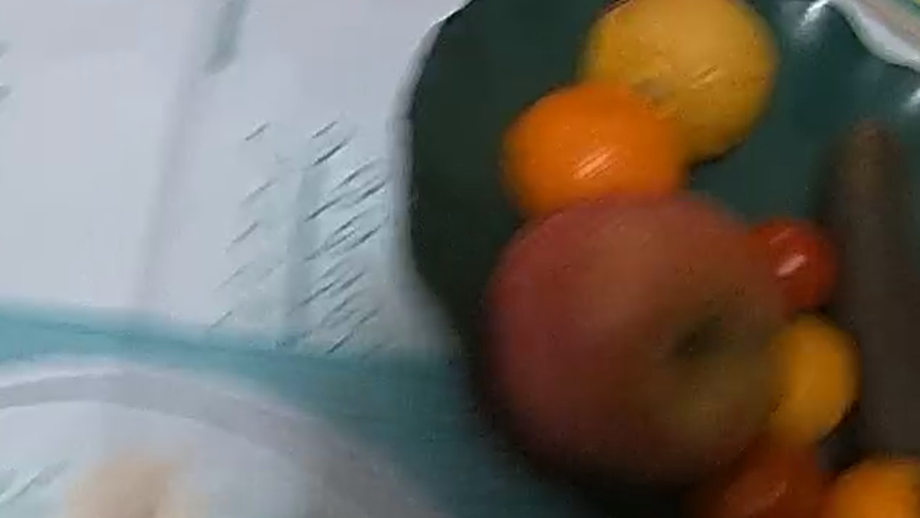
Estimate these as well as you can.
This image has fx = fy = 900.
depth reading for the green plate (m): 0.253
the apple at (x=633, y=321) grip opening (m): 0.060
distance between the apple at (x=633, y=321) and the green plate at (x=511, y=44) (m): 0.125
